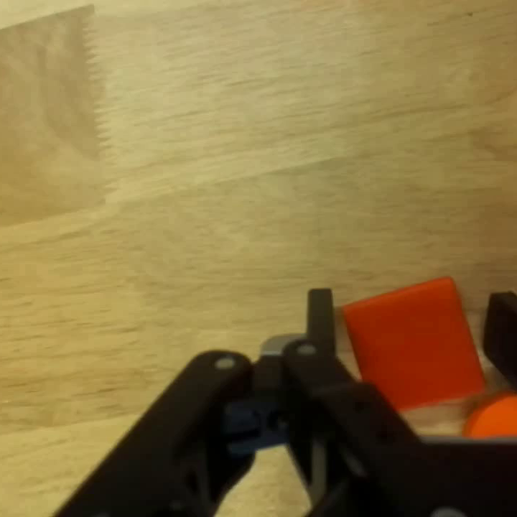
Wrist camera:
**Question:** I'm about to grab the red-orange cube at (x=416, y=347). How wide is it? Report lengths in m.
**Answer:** ~0.032 meters.

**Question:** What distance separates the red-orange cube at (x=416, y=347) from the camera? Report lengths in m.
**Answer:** ~0.145 meters.

